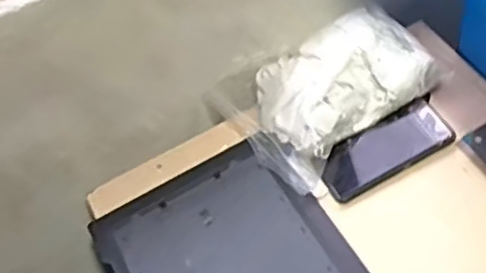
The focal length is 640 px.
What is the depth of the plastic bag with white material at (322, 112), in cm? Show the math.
Edge pixels: (255, 152), (402, 25)
Real size across the line of sight ≈ 23.0 cm
Size in the image = √((402 - 255)² + (152 - 25)²) = 194 px
Distance = focal length · real size / size in the image = 640 · 23.0 / 194 = 75.9 cm
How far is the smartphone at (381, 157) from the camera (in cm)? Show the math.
Edge pixels: (325, 184), (440, 117)
Real size across the line of sight ≈ 15.5 cm
Size in the image = √((440 - 325)² + (184 - 117)²) = 133 px
Distance = focal length · real size / size in the image = 640 · 15.5 / 133 = 74.6 cm
